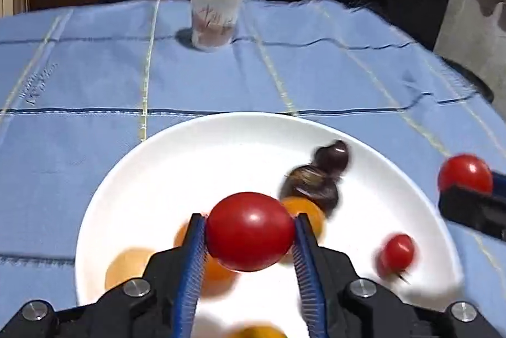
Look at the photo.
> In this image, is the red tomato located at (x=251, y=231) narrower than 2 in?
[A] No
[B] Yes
[B] Yes
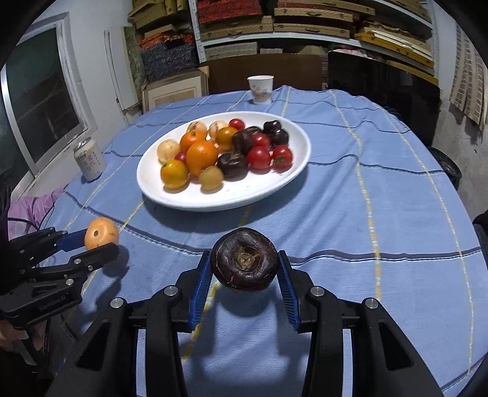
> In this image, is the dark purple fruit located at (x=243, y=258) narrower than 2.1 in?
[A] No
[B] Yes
[B] Yes
